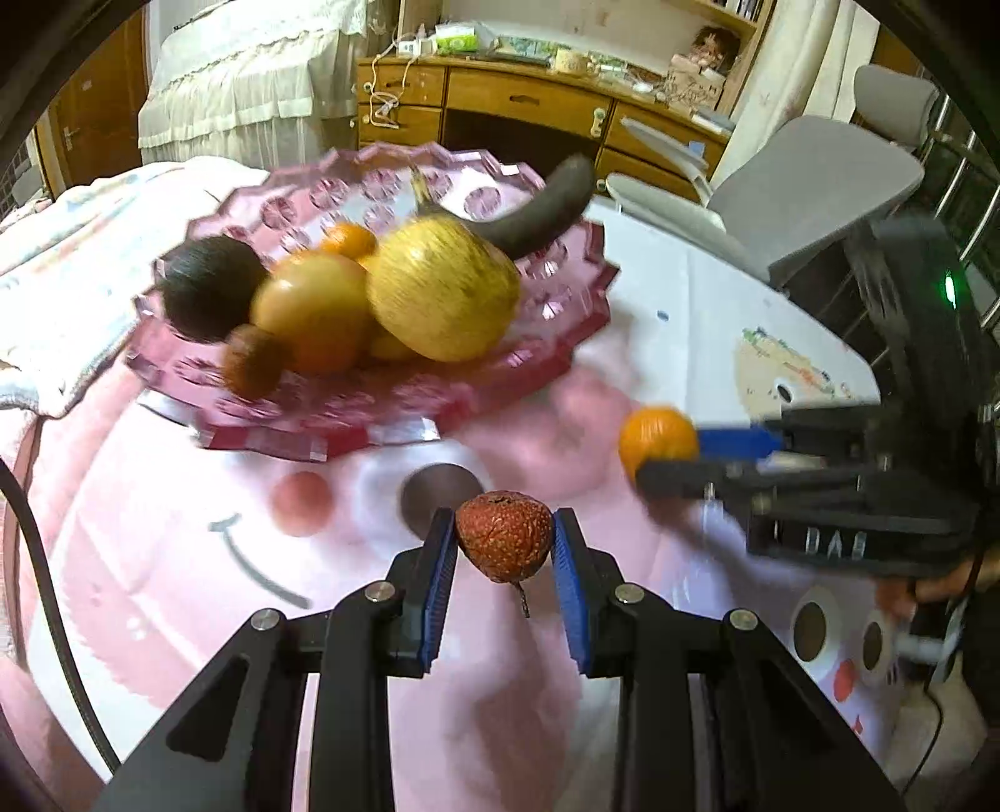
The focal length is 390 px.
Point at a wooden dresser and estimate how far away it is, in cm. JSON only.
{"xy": [519, 107], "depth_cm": 82.0}
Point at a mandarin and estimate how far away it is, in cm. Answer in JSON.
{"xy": [657, 439], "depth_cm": 16.8}
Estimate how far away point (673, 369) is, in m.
0.25
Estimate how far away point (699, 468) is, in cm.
14.0
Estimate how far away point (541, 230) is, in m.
0.21
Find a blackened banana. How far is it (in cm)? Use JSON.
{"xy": [544, 210], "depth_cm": 20.0}
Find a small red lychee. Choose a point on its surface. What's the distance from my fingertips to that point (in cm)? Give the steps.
Where the fingertips would meet: at (498, 525), depth ≈ 13.1 cm
Small red lychee: at (504, 542), depth ≈ 10.3 cm
Forward = object depth - fingertip depth = 10.3 - 13.1 = -2.8 cm
Right of the fingertips ≈ 0.2 cm
Down from the fingertips ≈ -0.3 cm
Total distance = √(forward² + right² + down²) = √((-2.8)² + 0.2² + (-0.3)²) = 2.8 cm
